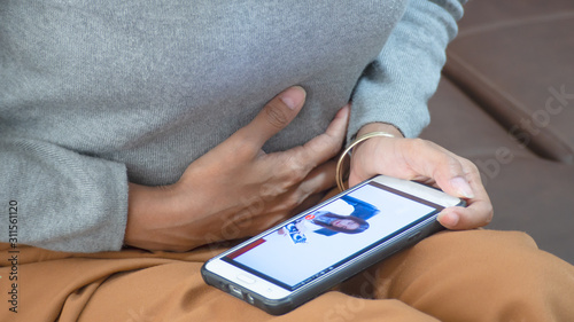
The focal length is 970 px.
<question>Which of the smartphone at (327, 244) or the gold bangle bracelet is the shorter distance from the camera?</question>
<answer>The smartphone is closer.</answer>
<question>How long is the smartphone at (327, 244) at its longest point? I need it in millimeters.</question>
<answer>I'd put the smartphone at (327, 244) at 136 millimetres.</answer>
